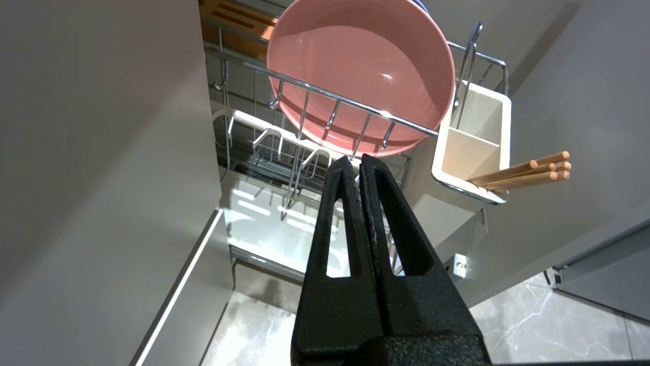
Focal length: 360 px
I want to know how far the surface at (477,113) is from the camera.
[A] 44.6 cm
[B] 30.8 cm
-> A
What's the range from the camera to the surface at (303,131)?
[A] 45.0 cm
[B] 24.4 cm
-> A
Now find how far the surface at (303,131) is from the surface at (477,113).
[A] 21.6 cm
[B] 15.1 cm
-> A
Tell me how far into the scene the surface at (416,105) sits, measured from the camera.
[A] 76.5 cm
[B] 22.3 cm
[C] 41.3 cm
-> C
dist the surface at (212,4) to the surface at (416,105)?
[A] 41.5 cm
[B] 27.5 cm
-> B
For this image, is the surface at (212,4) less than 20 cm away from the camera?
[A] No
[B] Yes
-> A
